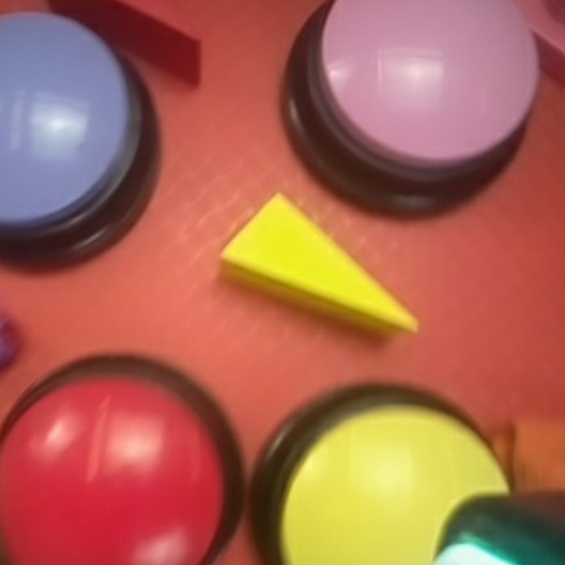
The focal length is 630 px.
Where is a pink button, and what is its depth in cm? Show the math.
Position in the image: (428, 60)
Endpoints: (332, 6), (521, 125)
Span in the image = √((521 - 332)² + (125 - 6)²) = 223 px
Physical span ≈ 7.2 cm
Depth = focal length × physical span / span in the image = 630 × 7.2 / 223 = 20.3 cm
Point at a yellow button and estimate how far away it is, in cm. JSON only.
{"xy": [389, 525], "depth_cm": 18.3}
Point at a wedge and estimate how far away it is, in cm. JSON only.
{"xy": [313, 267], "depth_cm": 19.8}
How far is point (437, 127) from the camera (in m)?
0.196
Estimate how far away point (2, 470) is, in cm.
19.1
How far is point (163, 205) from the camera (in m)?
0.228
